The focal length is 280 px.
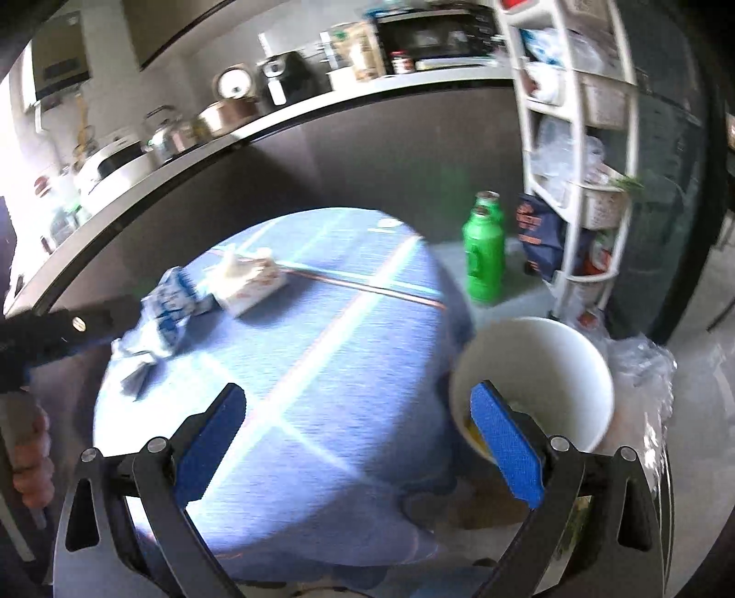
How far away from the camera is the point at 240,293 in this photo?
29.1 cm

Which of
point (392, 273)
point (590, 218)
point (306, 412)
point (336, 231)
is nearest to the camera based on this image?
point (306, 412)

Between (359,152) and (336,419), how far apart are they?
106.5cm

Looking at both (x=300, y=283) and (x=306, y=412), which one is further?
(x=300, y=283)

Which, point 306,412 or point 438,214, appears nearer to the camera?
point 306,412

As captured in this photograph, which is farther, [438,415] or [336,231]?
[336,231]

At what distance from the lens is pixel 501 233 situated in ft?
2.580

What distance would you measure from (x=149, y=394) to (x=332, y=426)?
259 mm

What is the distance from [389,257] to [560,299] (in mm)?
717

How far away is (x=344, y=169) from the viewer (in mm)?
1057

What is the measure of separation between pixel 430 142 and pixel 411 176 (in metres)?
0.167

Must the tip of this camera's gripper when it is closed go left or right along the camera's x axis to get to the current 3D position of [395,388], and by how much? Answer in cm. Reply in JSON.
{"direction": "right", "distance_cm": 2.5}

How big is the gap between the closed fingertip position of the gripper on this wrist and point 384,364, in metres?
0.092

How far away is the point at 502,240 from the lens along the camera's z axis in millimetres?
804

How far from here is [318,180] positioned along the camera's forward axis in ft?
3.609

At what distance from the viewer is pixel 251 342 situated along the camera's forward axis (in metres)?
0.288

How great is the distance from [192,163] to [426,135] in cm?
87.0

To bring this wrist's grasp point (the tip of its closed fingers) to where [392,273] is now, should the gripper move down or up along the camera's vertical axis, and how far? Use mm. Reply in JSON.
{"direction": "up", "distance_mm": 75}

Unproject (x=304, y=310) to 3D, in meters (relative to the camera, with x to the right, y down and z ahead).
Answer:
(-0.059, 0.002, 0.298)

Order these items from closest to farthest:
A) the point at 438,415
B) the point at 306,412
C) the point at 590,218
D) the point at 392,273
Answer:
1. the point at 306,412
2. the point at 438,415
3. the point at 392,273
4. the point at 590,218

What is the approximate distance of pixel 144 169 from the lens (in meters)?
0.706

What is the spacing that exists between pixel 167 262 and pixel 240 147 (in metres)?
0.662

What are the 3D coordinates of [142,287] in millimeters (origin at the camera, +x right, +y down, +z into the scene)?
(-606, -60, 612)

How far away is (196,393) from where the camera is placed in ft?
0.829

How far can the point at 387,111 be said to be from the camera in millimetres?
864

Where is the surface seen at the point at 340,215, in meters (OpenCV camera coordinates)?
(-0.033, -0.158, 0.456)

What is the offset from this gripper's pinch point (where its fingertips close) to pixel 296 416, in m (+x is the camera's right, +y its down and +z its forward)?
(-0.051, 0.047, 0.076)
